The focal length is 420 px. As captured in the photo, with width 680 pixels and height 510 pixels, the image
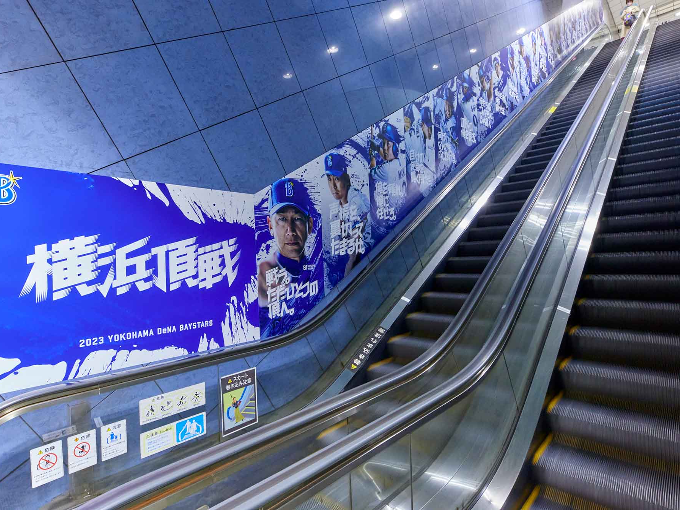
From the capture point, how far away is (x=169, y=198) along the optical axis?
10.6 feet

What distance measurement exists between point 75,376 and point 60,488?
2.07ft

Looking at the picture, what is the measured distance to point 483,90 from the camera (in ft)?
25.1

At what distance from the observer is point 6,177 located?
2474 millimetres

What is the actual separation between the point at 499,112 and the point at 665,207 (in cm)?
513

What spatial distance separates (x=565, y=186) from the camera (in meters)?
3.62

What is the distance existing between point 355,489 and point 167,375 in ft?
5.98

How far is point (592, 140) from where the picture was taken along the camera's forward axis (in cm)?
442

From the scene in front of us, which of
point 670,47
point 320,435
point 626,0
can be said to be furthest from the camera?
point 626,0

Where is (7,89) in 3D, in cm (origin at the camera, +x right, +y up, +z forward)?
(-207, 103, 254)

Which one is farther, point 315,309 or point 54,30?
point 315,309

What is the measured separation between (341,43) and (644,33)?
11.5m

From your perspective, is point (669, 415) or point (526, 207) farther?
point (526, 207)

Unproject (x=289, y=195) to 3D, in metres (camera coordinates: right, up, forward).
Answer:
(-0.51, 0.59, 4.15)

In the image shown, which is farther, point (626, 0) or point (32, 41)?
point (626, 0)

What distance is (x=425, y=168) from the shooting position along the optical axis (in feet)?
19.5

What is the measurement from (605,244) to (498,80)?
5695 millimetres

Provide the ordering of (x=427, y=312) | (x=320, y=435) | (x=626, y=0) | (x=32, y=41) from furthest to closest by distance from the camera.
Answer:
(x=626, y=0)
(x=427, y=312)
(x=32, y=41)
(x=320, y=435)

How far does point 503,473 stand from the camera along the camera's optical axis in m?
2.03

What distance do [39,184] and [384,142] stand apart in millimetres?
3770

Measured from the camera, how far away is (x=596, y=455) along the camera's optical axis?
6.74ft

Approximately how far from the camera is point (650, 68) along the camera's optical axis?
352 inches

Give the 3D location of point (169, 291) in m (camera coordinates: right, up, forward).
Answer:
(-1.31, -0.28, 3.15)
